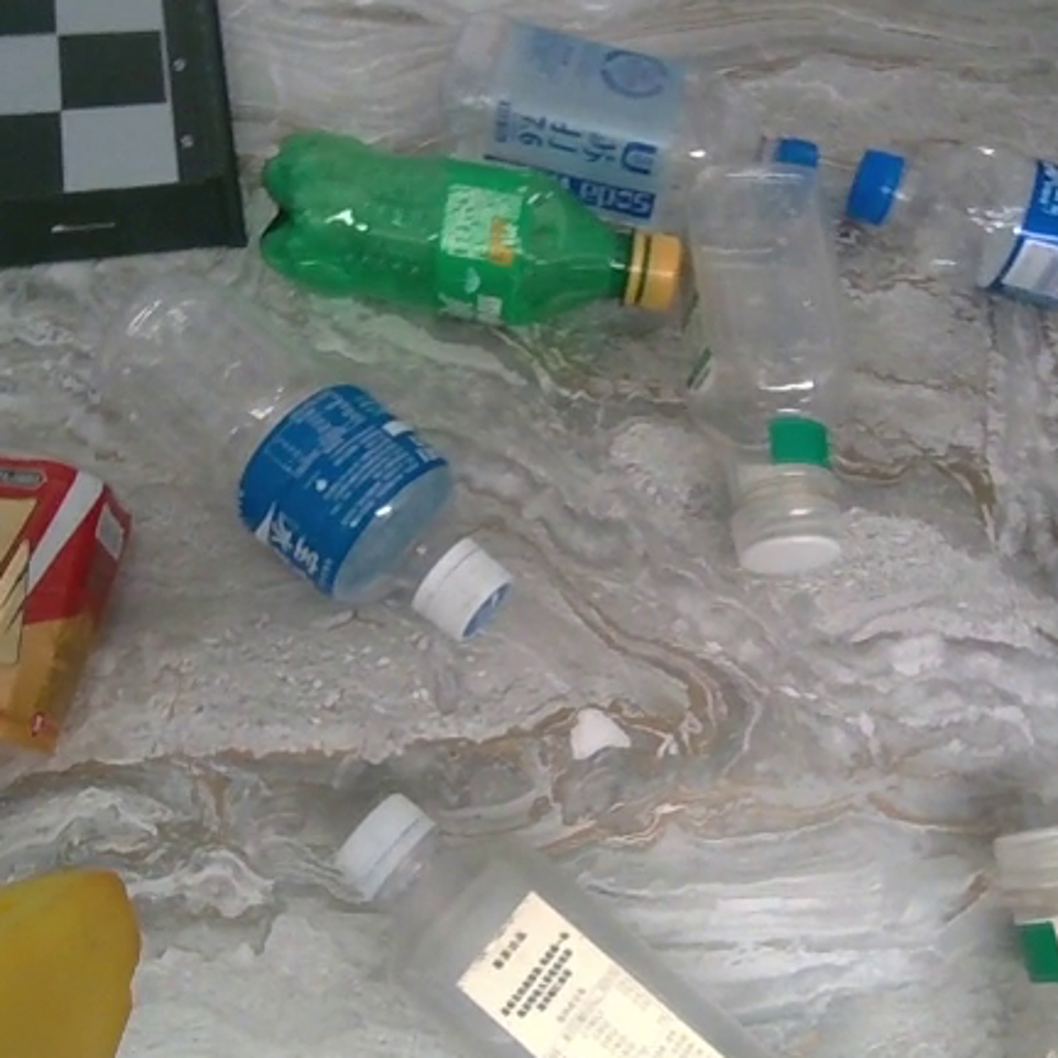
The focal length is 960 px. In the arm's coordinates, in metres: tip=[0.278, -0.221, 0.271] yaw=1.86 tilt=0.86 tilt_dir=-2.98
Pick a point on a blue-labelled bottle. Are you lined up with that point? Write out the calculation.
Blue-labelled bottle: pixel (341, 488)
Going straight down, the gripper lands at: (507, 955)
Error right in the picture ≈ -0.059 m
Error up in the picture ≈ 0.139 m
Picture right, in the arm's axes = (cos(yaw), sin(yaw)) = (cos(1.86), sin(1.86)) = (-0.285, 0.958)
Picture up, in the arm's axes = (-sin(yaw), cos(yaw)) = (-0.958, -0.285)
Move = error right * picture right + error up * picture up = -0.059 * (-0.285, 0.958) + 0.139 * (-0.958, -0.285) = (-0.116, -0.096) m
Goal = tip + move = (0.278, -0.221) + (-0.116, -0.096) = (0.162, -0.317) m
Length of the move = sqrt((-0.116)^2 + (-0.096)^2) = 0.151 m
Lined up (within 0.02 m)? 0.151 >= 0.02, so no
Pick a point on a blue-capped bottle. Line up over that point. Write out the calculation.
Blue-capped bottle: pixel (1002, 209)
Going straight down, the gripper lands at: (507, 955)
Error right in the picture ≈ 0.198 m
Error up in the picture ≈ 0.295 m
Picture right, in the arm's axes = (cos(yaw), sin(yaw)) = (cos(1.86), sin(1.86)) = (-0.285, 0.958)
Picture up, in the arm's axes = (-sin(yaw), cos(yaw)) = (-0.958, -0.285)
Move = error right * picture right + error up * picture up = 0.198 * (-0.285, 0.958) + 0.295 * (-0.958, -0.285) = (-0.339, 0.106) m
Goal = tip + move = (0.278, -0.221) + (-0.339, 0.106) = (-0.061, -0.115) m
Length of the move = sqrt((-0.339)^2 + 0.106^2) = 0.355 m
Lined up before the move (within 0.02 m)? 0.355 >= 0.02, so no
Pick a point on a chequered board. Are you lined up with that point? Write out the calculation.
Chequered board: pixel (1, 96)
Going straight down, the gripper lands at: (507, 955)
Error right in the picture ≈ -0.210 m
Error up in the picture ≈ 0.308 m
Picture right, in the arm's axes = (cos(yaw), sin(yaw)) = (cos(1.86), sin(1.86)) = (-0.285, 0.958)
Picture up, in the arm's axes = (-sin(yaw), cos(yaw)) = (-0.958, -0.285)
Move = error right * picture right + error up * picture up = -0.210 * (-0.285, 0.958) + 0.308 * (-0.958, -0.285) = (-0.235, -0.289) m
Goal = tip + move = (0.278, -0.221) + (-0.235, -0.289) = (0.043, -0.510) m
Length of the move = sqrt((-0.235)^2 + (-0.289)^2) = 0.372 m
Lined up (within 0.02 m)? 0.372 >= 0.02, so no
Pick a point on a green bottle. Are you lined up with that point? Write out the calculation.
Green bottle: pixel (464, 219)
Going straight down, the gripper lands at: (507, 955)
Error right in the picture ≈ -0.027 m
Error up in the picture ≈ 0.253 m
Picture right, in the arm's axes = (cos(yaw), sin(yaw)) = (cos(1.86), sin(1.86)) = (-0.285, 0.958)
Picture up, in the arm's axes = (-sin(yaw), cos(yaw)) = (-0.958, -0.285)
Move = error right * picture right + error up * picture up = -0.027 * (-0.285, 0.958) + 0.253 * (-0.958, -0.285) = (-0.235, -0.098) m
Goal = tip + move = (0.278, -0.221) + (-0.235, -0.098) = (0.043, -0.319) m
Length of the move = sqrt((-0.235)^2 + (-0.098)^2) = 0.255 m
Lined up (within 0.02 m)? 0.255 >= 0.02, so no
